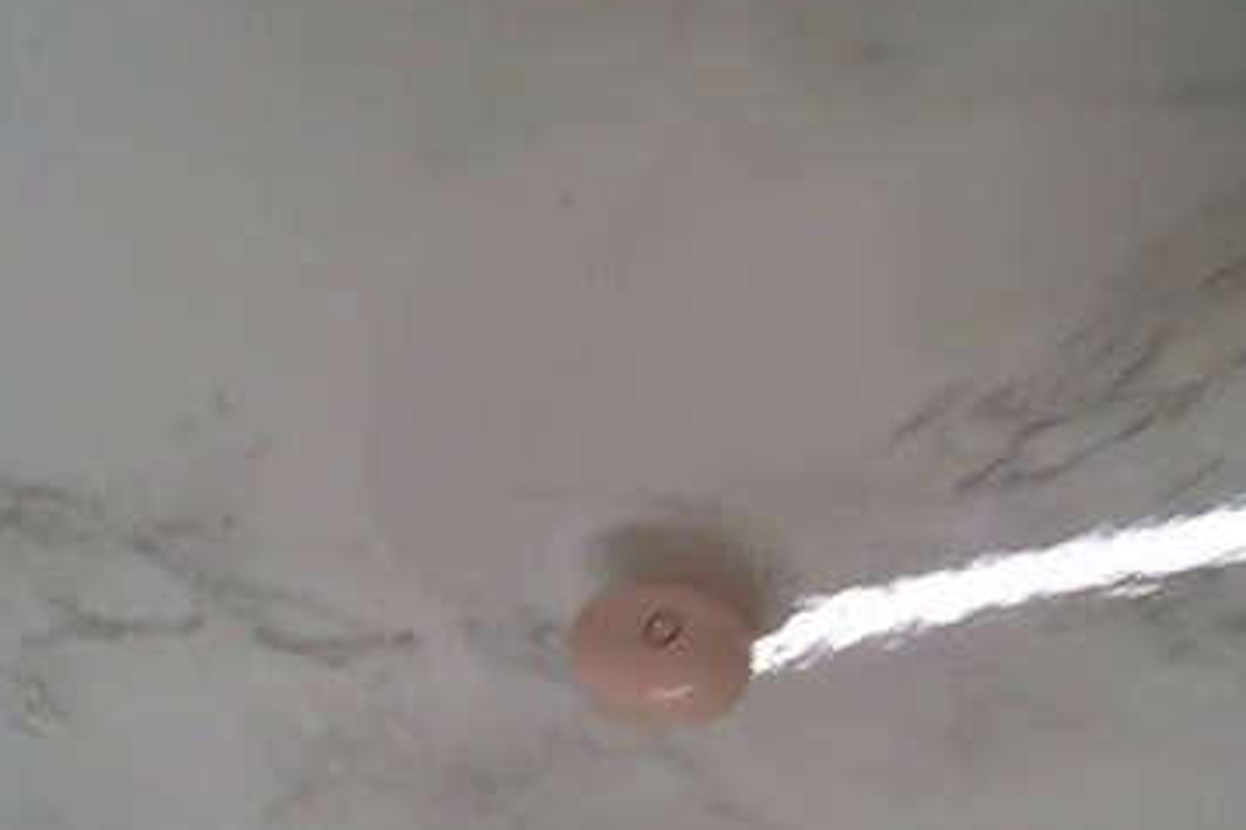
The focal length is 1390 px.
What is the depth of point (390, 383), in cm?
16.5
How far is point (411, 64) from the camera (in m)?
0.141
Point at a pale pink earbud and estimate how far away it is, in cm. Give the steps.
Pixel: (659, 656)
Edges: (572, 653), (750, 653)
Apparent size = 750 - 572 = 178 px
Real size ≈ 2.1 cm
Depth = focal length · real size / apparent size = 1390 · 2.1 / 178 = 16.4 cm
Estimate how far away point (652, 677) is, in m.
0.155
